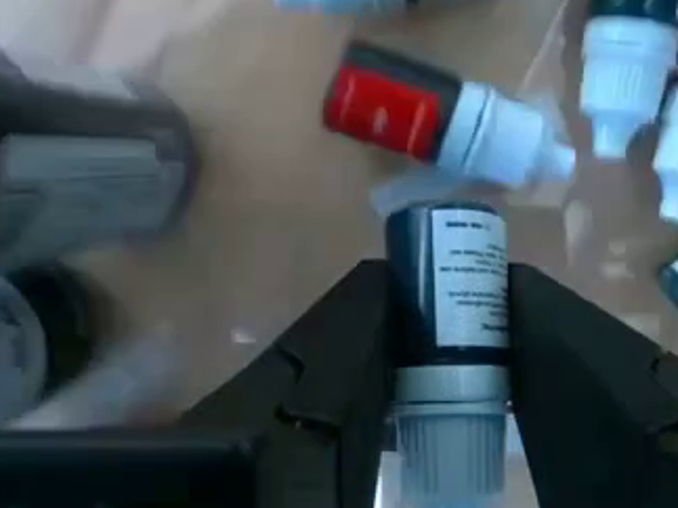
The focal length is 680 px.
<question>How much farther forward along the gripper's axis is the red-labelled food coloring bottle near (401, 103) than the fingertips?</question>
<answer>Approximately 0.8 in.</answer>
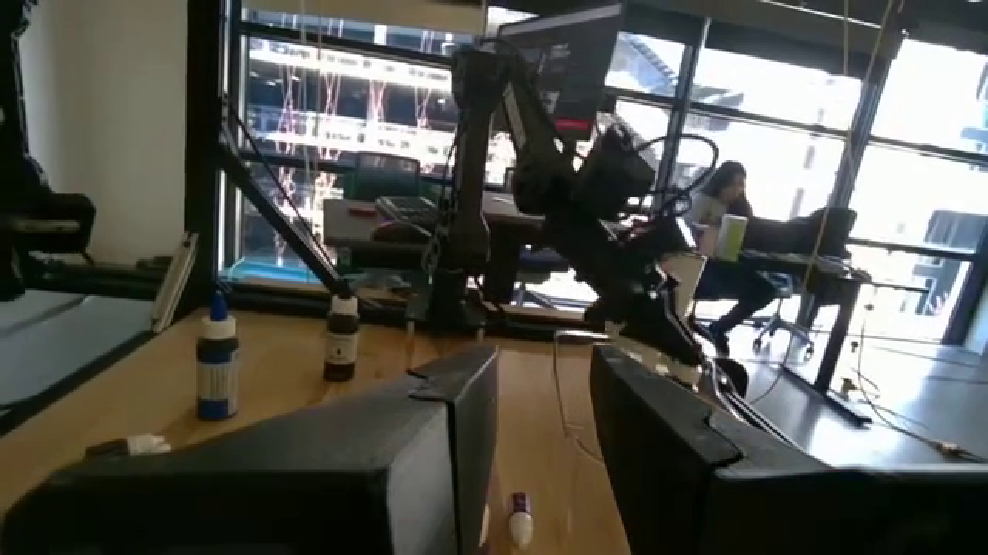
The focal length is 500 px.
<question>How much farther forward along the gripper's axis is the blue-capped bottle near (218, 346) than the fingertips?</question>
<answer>Approximately 11.8 in.</answer>
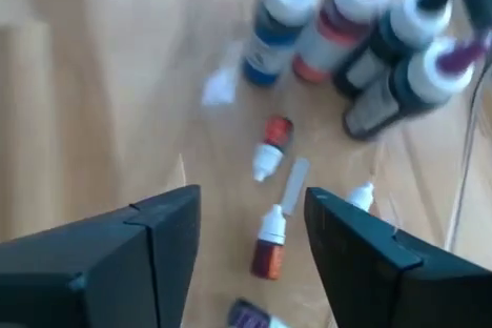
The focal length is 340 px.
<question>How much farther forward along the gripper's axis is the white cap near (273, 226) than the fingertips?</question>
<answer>Approximately 3.9 in.</answer>
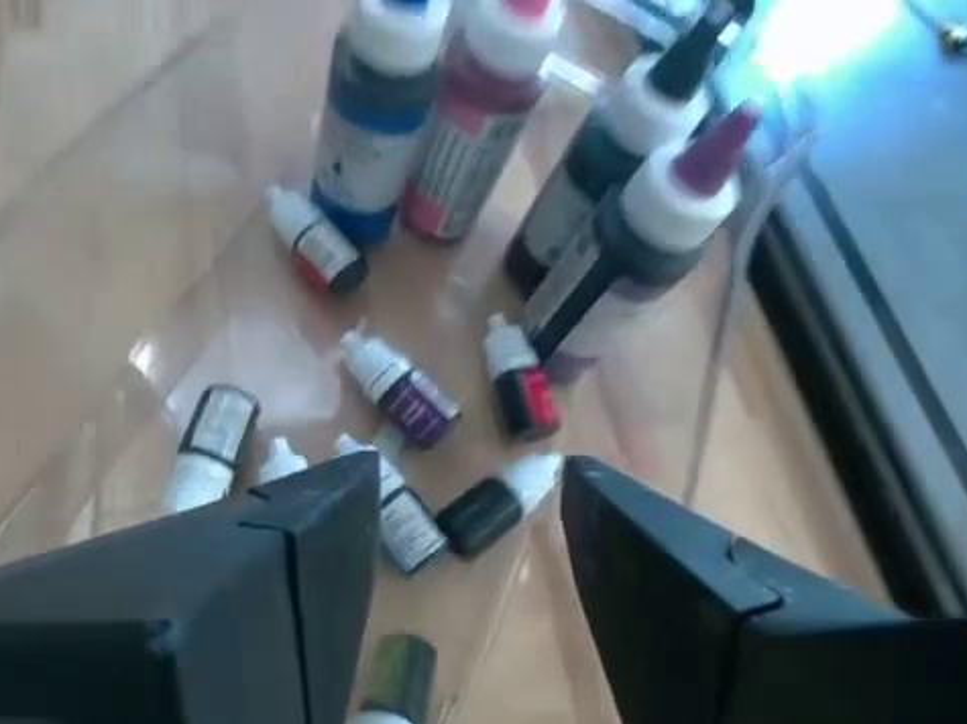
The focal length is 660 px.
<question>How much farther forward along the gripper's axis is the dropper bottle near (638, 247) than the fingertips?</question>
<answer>Approximately 3.6 in.</answer>
